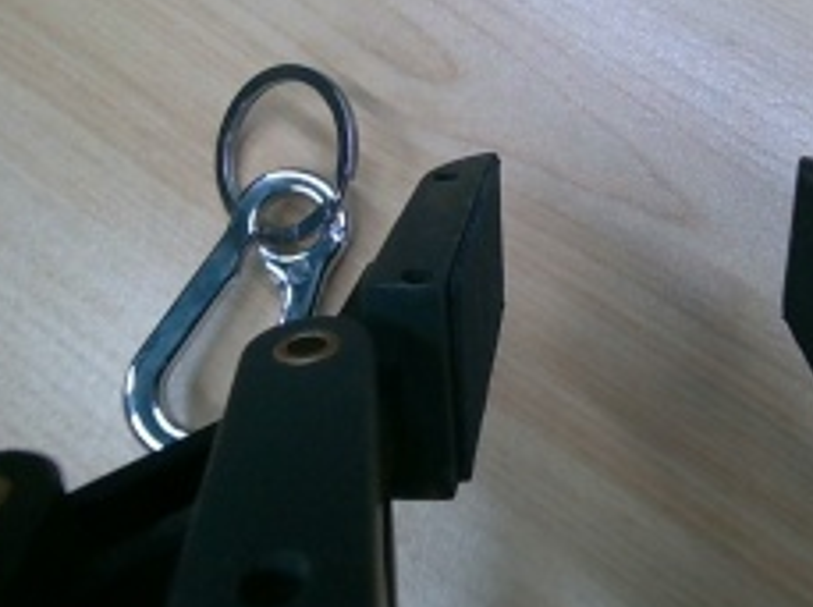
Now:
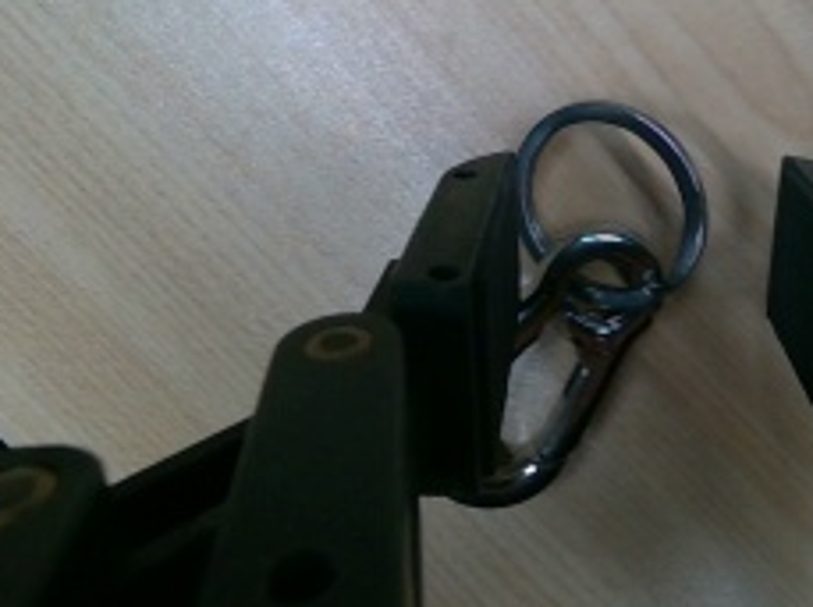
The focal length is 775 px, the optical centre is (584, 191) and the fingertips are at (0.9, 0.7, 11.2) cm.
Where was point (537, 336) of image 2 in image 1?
[237, 272]
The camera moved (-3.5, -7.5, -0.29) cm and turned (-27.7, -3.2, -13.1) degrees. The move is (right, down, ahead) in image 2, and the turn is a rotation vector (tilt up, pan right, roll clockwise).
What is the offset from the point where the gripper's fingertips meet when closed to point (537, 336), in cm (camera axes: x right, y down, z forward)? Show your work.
In image 1: (237, 272)
Lens distortion: small
Without the rotation = (237, 272) rotated by (27.7, 3.2, 13.1) degrees = (293, -198)
Parallax in y = -198 - 336 = -534 px
Pixels from centre = -198 - 191 = -389 px
Depth = (focal length · move down - pixels from centre · move ahead) / parallax = (775 · (-7.5) - (-389) · (-0.29)) / (-534) = (-5812.5 - 112.81) / (-534) = -5925.31 / (-534) = 11.1 cm
Right of the camera = (x - centre x) · depth / focal length = (537 - 584) · 11.1 / 775 = -0.7 cm
Down from the camera = (y - centre y) · depth / focal length = (336 - 191) · 11.1 / 775 = 2.1 cm
From the fingertips = (right, down, depth) - fingertips = (-0.7, 2.1, 11.1) - (0.9, 0.7, 11.2) = (-1.6, 1.4, -0.1) cm
Between the fingers? maybe
